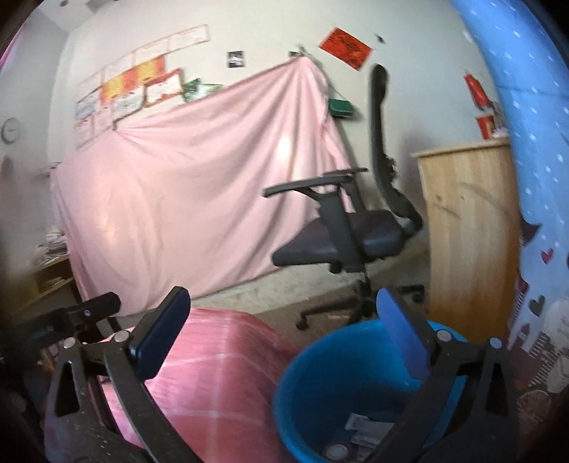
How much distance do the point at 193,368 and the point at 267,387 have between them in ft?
0.343

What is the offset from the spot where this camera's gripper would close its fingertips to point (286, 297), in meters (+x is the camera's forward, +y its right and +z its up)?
(1.173, 0.033, -0.397)

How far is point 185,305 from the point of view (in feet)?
0.329

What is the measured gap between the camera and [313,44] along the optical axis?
1097 millimetres

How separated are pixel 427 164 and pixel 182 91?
1326mm

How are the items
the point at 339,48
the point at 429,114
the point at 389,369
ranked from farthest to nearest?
the point at 429,114
the point at 339,48
the point at 389,369

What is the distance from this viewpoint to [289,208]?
117.2cm

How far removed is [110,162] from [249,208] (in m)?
0.961

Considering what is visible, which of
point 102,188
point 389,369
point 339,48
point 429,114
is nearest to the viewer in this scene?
point 389,369

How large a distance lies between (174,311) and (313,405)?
271mm

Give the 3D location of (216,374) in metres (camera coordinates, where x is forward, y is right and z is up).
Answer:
(0.219, -0.081, -0.184)

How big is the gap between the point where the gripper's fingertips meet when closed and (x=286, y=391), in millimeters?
195

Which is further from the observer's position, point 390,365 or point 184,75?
point 184,75

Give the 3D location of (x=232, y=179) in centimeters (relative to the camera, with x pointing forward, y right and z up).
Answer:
(114.0, -26.0, 25.6)

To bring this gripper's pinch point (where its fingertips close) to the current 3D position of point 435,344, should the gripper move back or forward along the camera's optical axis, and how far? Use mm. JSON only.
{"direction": "back", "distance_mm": 72}

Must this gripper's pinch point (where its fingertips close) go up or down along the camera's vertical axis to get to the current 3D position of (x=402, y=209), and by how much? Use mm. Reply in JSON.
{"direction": "up", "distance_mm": 86}

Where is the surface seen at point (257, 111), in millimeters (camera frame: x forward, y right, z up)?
(1094, -128, 646)

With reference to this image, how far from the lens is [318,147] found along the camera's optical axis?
1.143m

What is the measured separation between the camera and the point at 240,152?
111.9 cm

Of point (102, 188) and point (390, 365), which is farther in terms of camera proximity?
point (102, 188)

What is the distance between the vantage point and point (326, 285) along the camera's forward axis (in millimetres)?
1320

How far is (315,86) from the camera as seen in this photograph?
3.458 ft

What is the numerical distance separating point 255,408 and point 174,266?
3.713ft

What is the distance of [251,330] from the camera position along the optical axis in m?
0.336

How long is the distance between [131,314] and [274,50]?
1978mm

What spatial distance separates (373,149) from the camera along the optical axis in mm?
496

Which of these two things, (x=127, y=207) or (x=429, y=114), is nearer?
(x=127, y=207)
